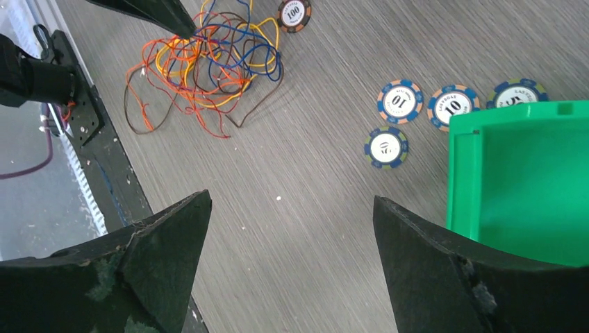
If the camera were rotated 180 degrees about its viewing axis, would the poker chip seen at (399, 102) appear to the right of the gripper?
No.

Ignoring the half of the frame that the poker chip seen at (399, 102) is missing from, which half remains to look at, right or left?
Right.

